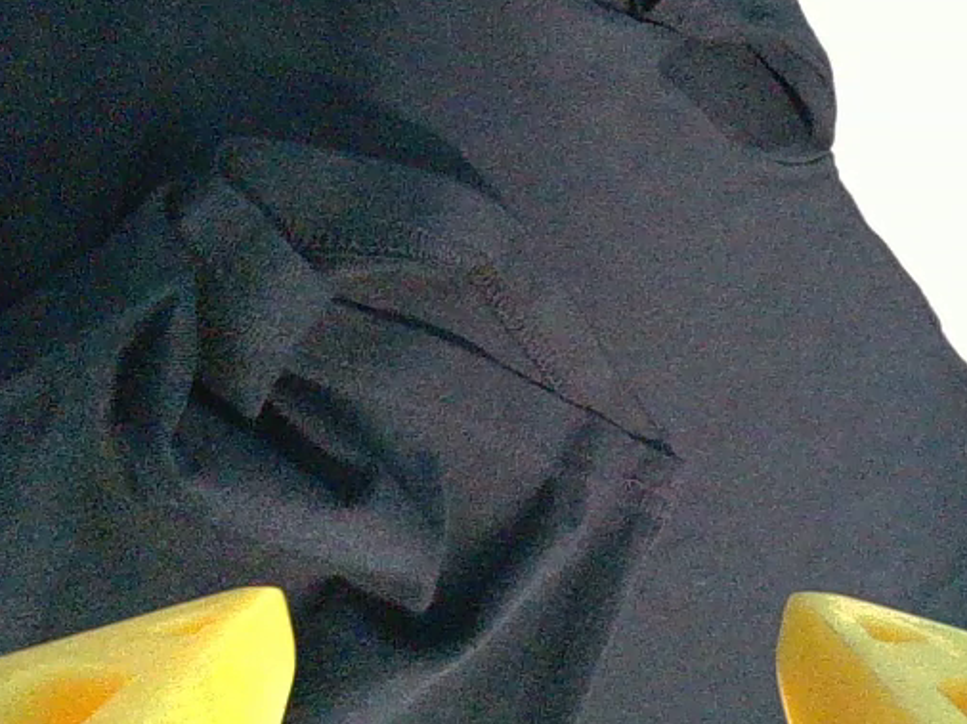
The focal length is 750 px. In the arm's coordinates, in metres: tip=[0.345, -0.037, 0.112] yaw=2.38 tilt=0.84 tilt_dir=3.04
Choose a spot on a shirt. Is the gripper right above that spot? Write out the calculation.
Shirt: pixel (677, 281)
Where the gripper would land: (289, 524)
Offset right in the picture ≈ 0.151 m
Offset up in the picture ≈ 0.061 m
Picture right, in the arm's axes = (cos(yaw), sin(yaw)) = (cos(2.38), sin(2.38)) = (-0.724, 0.690)
Picture up, in the arm's axes = (-sin(yaw), cos(yaw)) = (-0.690, -0.724)
Move = offset right * picture right + offset up * picture up = 0.151 * (-0.724, 0.690) + 0.061 * (-0.690, -0.724) = (-0.151, 0.060) m
Target = tip + move = (0.345, -0.037) + (-0.151, 0.060) = (0.194, 0.023) m
Length of the move = sqrt((-0.151)^2 + 0.060^2) = 0.162 m
Lined up (within 0.02 m)? 0.162 >= 0.02, so no
